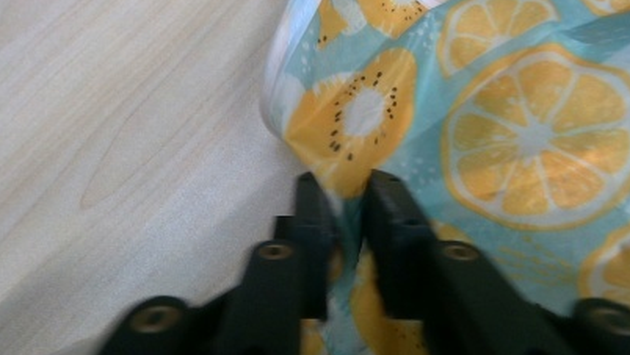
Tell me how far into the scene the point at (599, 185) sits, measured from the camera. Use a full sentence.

The distance between the lens and the point at (599, 185) is 9.7 cm.

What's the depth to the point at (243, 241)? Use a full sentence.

Seen from the camera, the point at (243, 241) lies at a depth of 11.3 cm.

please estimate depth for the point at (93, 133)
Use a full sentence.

The camera is separated from the point at (93, 133) by 11.8 cm.

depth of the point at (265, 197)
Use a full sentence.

Looking through the camera, the point at (265, 197) is about 11.6 cm away.

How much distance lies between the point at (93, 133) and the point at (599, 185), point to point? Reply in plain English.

Straight-line distance, the point at (93, 133) to the point at (599, 185): 16.2 cm.

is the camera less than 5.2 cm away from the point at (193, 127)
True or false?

false

